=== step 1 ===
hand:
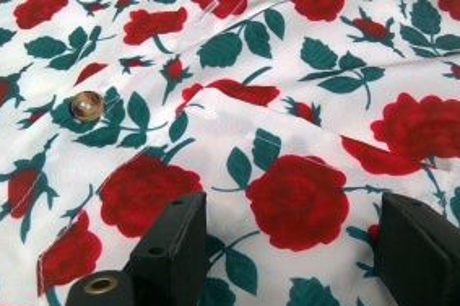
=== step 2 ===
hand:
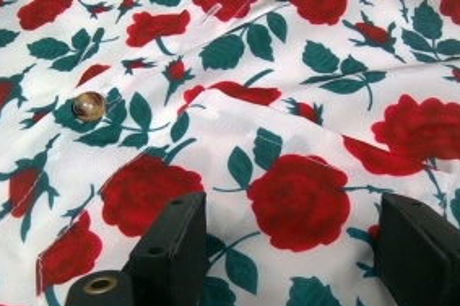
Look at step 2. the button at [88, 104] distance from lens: 5 inches
